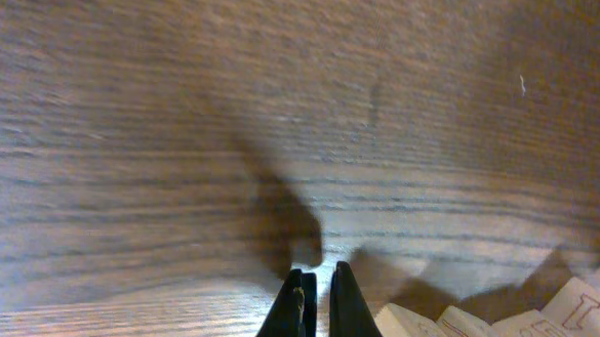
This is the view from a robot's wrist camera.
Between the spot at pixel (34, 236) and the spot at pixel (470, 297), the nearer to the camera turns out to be the spot at pixel (34, 236).
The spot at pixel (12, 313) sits 7.8 centimeters from the camera.
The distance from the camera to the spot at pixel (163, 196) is 8.1 centimeters.
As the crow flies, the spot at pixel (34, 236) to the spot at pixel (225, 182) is 4.3 centimeters.
